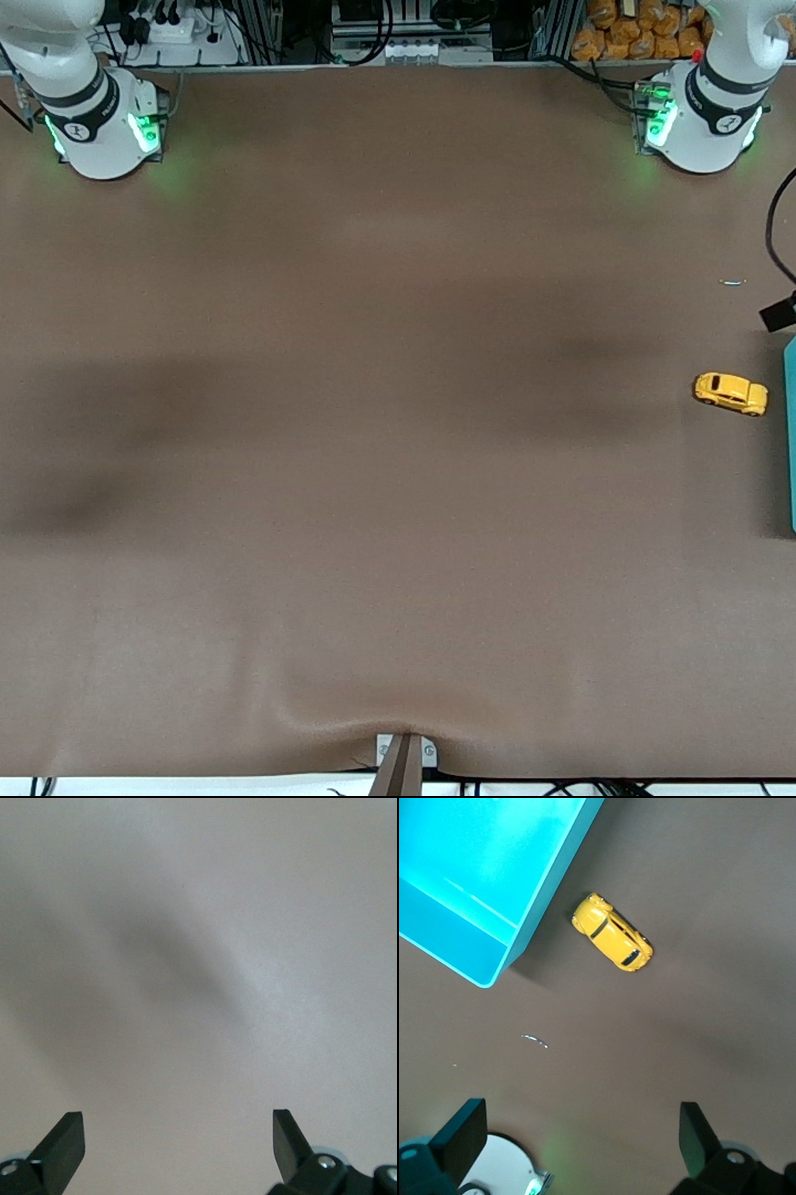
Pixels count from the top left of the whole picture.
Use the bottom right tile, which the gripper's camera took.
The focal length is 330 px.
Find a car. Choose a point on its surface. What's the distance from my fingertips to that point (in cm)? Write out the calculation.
Where the fingertips would meet: pixel (583, 1119), depth ≈ 16.4 cm
Car: pixel (613, 944), depth ≈ 38.3 cm
Ahead = object depth − fingertip depth = 38.3 − 16.4 = 21.9 cm
Right of the fingertips ≈ 2.1 cm
Down from the fingertips ≈ -12.1 cm
Distance = √(ahead² + right² + down²) = √(21.9² + 2.1² + (-12.1)²) = 25.1 cm
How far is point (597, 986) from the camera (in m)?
0.436
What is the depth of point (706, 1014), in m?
0.425
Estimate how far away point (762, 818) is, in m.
0.338
